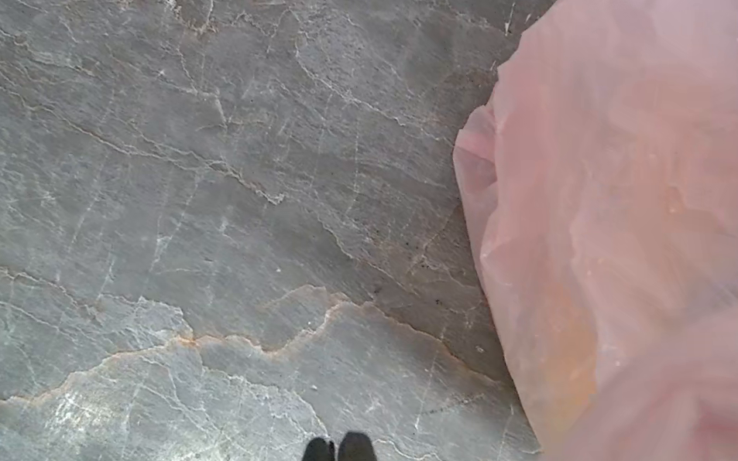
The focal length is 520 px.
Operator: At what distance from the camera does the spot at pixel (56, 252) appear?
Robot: About 8.3 inches.
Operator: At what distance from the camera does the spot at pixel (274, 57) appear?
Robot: About 9.2 inches.
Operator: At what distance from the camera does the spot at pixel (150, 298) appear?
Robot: About 8.5 inches.
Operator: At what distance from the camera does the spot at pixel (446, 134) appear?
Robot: About 9.8 inches.
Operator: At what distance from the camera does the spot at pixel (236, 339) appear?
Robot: About 8.8 inches.
